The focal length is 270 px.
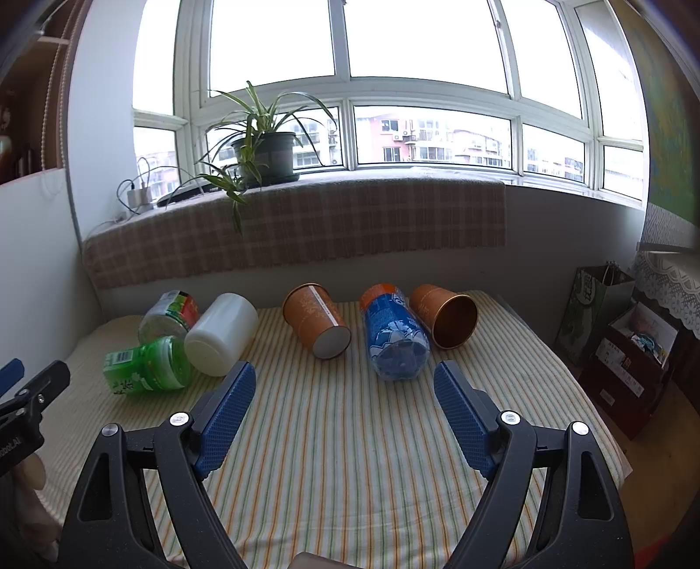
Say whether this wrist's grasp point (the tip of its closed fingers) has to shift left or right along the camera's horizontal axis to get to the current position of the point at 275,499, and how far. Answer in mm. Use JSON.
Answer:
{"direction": "left", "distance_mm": 58}

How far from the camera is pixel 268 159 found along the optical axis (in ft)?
1.68

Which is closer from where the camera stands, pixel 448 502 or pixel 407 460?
pixel 448 502

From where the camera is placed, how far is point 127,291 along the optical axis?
0.47 m

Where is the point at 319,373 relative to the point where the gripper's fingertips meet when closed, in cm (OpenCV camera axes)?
(-3.1, 6.1, 17.9)

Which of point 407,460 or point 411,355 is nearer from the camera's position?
point 407,460

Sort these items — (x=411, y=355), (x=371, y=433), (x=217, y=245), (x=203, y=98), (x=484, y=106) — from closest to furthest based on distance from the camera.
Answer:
(x=371, y=433)
(x=411, y=355)
(x=217, y=245)
(x=203, y=98)
(x=484, y=106)

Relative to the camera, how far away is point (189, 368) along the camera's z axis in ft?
0.97

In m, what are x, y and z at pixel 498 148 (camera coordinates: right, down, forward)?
(0.805, -0.750, 1.102)

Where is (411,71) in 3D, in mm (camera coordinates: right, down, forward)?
(314, -1035, 923)

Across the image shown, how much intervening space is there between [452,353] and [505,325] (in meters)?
0.11

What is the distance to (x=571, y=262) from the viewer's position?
19.89 inches

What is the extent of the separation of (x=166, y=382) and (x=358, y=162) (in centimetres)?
112.8

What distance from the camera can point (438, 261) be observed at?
485mm

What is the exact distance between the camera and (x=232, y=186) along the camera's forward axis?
1.214ft

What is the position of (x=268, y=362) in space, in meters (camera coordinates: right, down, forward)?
(-0.098, 0.092, 0.329)

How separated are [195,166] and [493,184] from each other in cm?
119.1

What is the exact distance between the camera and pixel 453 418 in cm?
8.8

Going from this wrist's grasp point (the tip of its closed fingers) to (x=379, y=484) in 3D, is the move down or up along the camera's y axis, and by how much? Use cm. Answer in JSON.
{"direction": "down", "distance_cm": 12.2}

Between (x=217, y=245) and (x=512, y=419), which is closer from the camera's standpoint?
(x=512, y=419)

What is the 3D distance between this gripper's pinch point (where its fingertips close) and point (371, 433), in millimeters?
142

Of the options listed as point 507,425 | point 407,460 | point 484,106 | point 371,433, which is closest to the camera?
point 507,425

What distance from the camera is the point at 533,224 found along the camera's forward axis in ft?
1.50

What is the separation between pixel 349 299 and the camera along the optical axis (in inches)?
19.93

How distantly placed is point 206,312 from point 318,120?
1.05 m

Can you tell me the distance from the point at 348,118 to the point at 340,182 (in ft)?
2.68

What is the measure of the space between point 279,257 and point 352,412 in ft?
0.99
